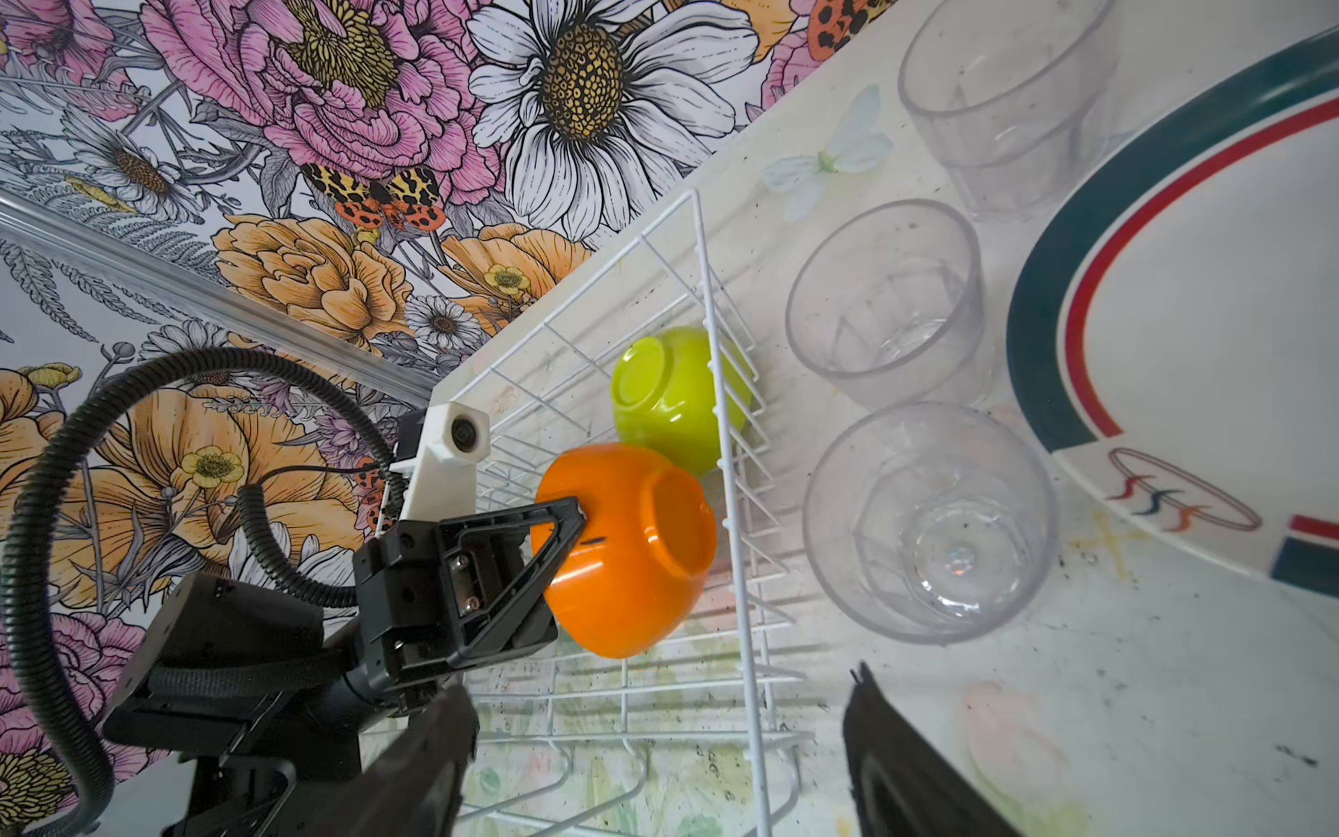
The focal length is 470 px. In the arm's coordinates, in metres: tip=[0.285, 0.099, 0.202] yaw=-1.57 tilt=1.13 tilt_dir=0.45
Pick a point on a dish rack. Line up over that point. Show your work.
Dish rack: pixel (699, 684)
Where the gripper would land: (932, 704)
Error right in the image: about -0.133 m
Error up in the image: about 0.012 m
Image right, in the arm's axes = (cos(yaw), sin(yaw)) = (cos(-1.57), sin(-1.57)) = (0.001, -1.000)
Image up, in the arm's axes = (-sin(yaw), cos(yaw)) = (1.000, 0.001)
Move = error right * image right + error up * image up = -0.133 * (0.001, -1.000) + 0.012 * (1.000, 0.001) = (0.012, 0.133) m
New position = tip + move = (0.285, 0.099) + (0.012, 0.133) = (0.297, 0.232) m
Distance to move = sqrt(0.012^2 + 0.133^2) = 0.134 m
Lined up already (within 0.02 m)? 0.134 >= 0.02, so no
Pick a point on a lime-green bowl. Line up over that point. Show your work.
Lime-green bowl: pixel (662, 388)
Where the gripper would land: (932, 704)
Error right in the image: about -0.095 m
Error up in the image: about 0.171 m
Image right, in the arm's axes = (cos(yaw), sin(yaw)) = (cos(-1.57), sin(-1.57)) = (0.001, -1.000)
Image up, in the arm's axes = (-sin(yaw), cos(yaw)) = (1.000, 0.001)
Move = error right * image right + error up * image up = -0.095 * (0.001, -1.000) + 0.171 * (1.000, 0.001) = (0.171, 0.095) m
New position = tip + move = (0.285, 0.099) + (0.171, 0.095) = (0.456, 0.194) m
Distance to move = sqrt(0.171^2 + 0.095^2) = 0.196 m
Lined up already (within 0.02 m)? 0.196 >= 0.02, so no
